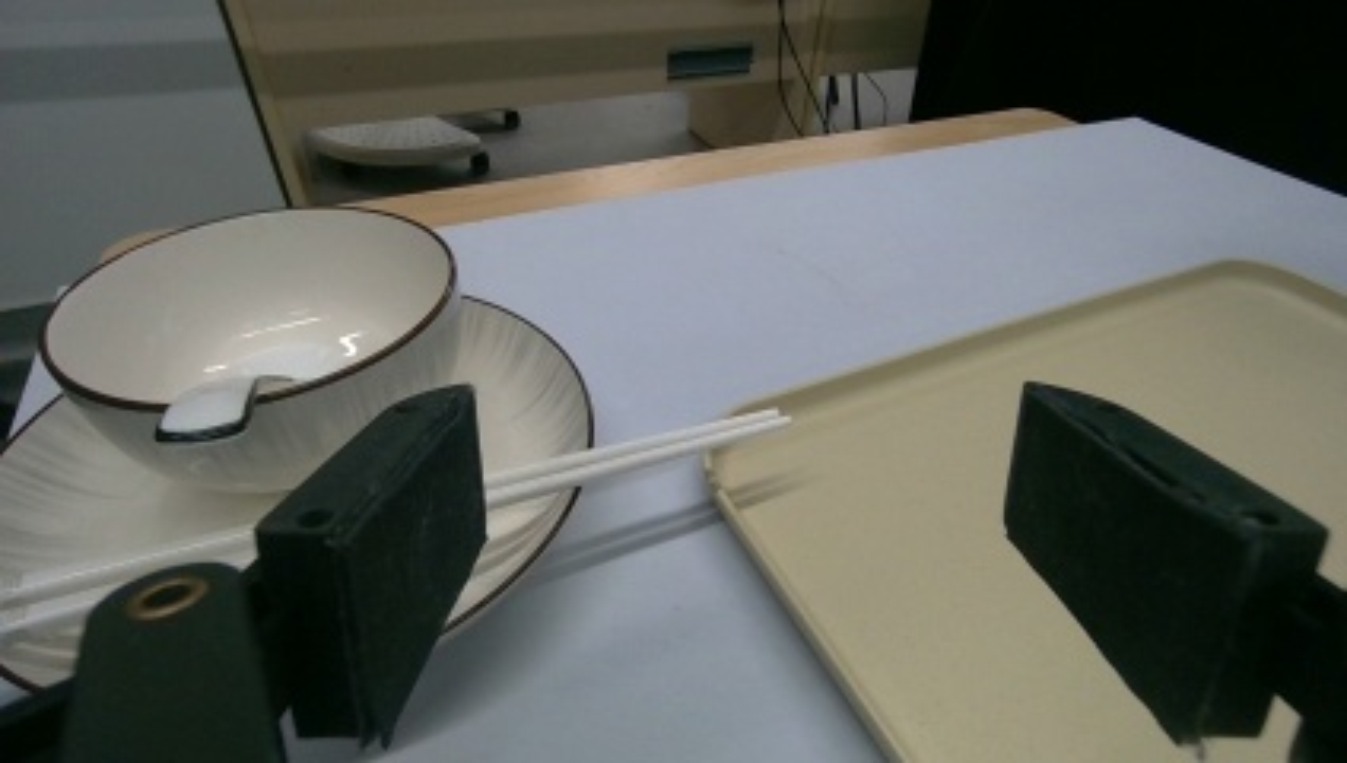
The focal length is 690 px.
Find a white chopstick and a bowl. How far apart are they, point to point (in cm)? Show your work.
White chopstick: pixel (535, 481), depth ≈ 21.1 cm
Bowl: pixel (239, 341), depth ≈ 24.6 cm
Offset in the image plane ≈ 12.2 cm
Depth offset = 24.6 - 21.1 = 3.5 cm
Distance = sqrt(offset in the image plane^2 + depth offset^2) = sqrt(12.2^2 + 3.5^2) = 12.7 cm
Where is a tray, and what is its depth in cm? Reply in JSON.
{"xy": [859, 500], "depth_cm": 25.3}
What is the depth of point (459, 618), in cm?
17.7
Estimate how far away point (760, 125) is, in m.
1.727
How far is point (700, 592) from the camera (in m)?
0.223
